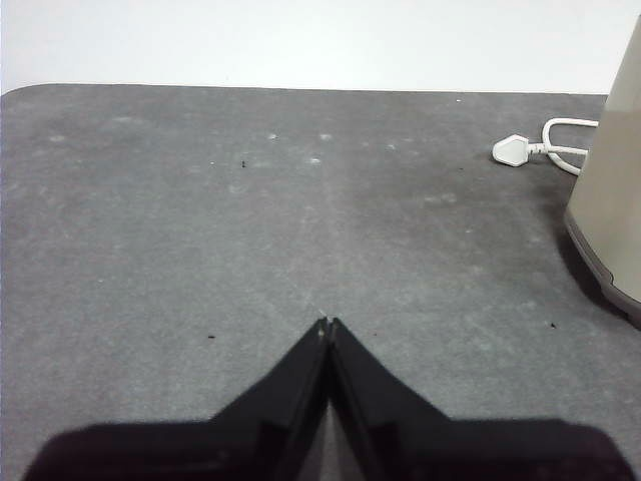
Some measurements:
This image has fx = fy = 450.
is the spot at (503, 295) more distant from the lens than the spot at (299, 464)
(yes/no) yes
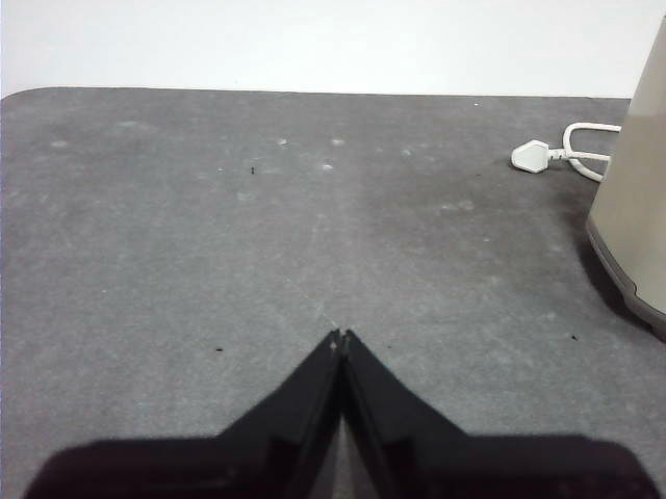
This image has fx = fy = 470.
is the spot at (280, 110) more distant from the lens than the spot at (469, 413)
(yes/no) yes
